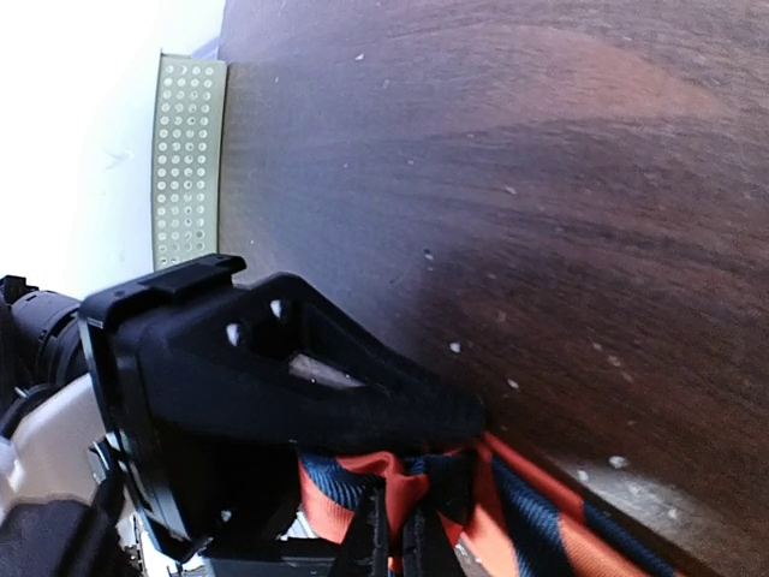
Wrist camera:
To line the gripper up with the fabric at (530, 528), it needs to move 0.03 metres to the right.
